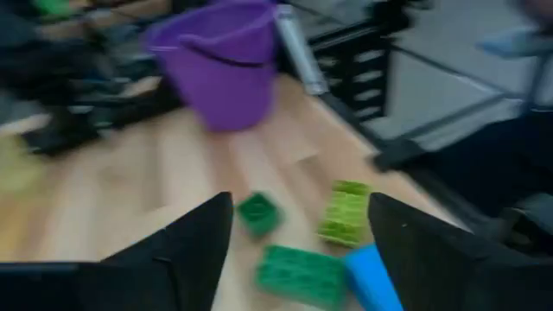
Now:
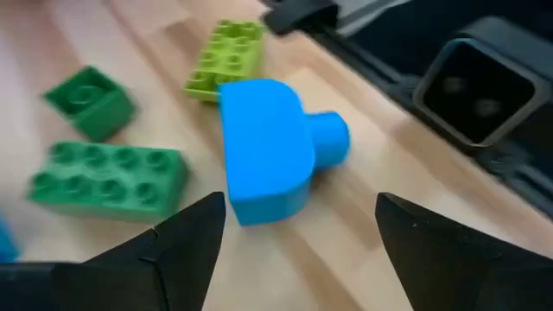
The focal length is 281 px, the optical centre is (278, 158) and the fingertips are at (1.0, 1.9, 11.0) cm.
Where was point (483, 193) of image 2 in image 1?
out of view
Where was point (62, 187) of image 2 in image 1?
[272, 274]
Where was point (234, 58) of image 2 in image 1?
[350, 212]
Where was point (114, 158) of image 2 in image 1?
[303, 260]
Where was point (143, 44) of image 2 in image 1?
[287, 174]
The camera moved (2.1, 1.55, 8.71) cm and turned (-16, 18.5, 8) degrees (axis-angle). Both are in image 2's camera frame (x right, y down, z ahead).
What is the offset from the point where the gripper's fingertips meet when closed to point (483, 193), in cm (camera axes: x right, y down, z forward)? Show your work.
Match in image 1: out of view, so can't triangulate
Estimated depth ≈ 14.1 cm
Right of the camera ≈ 10.5 cm
Down from the camera ≈ 1.8 cm
Offset = (right, down, depth) - fingertips = (10.5, 1.8, 14.1) - (1.0, 1.9, 11.0) = (9.5, -0.1, 3.1) cm
If I closed now, would that point be between the fingertips? no
